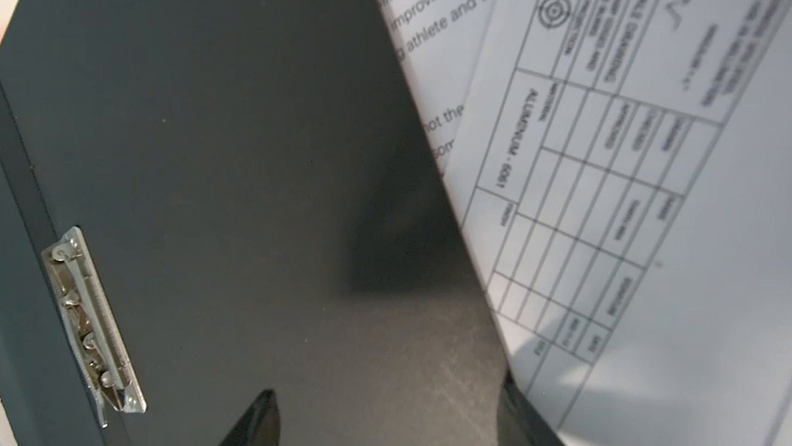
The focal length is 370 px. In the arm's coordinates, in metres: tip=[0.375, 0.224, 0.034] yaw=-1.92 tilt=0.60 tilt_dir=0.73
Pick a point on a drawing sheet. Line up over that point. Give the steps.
Drawing sheet: pixel (643, 136)
Where the gripper would land: (407, 367)
Offset right in the image ≈ 0.050 m
Offset up in the image ≈ 0.064 m
Image right, in the arm's axes = (cos(yaw), sin(yaw)) = (cos(-1.92), sin(-1.92)) = (-0.342, -0.940)
Image up, in the arm's axes = (-sin(yaw), cos(yaw)) = (0.940, -0.342)
Move = offset right × image right + offset up × image up = 0.050 × (-0.342, -0.940) + 0.064 × (0.940, -0.342) = (0.043, -0.069) m
Goal = tip + move = (0.375, 0.224) + (0.043, -0.069) = (0.418, 0.155) m
Distance to move = √(0.043² + (-0.069)²) = 0.081 m
Lined up to begin with (within 0.02 m)? 0.081 ≥ 0.02, so no
